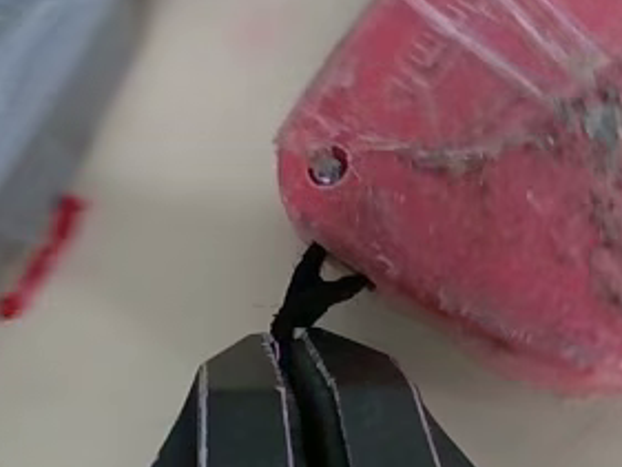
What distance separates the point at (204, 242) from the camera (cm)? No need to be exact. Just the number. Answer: 11
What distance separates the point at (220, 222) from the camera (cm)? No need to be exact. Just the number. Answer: 11
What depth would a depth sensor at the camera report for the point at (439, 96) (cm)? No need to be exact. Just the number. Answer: 9
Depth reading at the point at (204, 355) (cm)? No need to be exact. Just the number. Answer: 11
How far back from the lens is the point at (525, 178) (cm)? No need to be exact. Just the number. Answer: 9
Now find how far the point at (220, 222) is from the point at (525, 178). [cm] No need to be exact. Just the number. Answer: 4
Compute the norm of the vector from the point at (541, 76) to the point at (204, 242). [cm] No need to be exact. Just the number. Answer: 4
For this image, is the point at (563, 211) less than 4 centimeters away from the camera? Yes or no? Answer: No
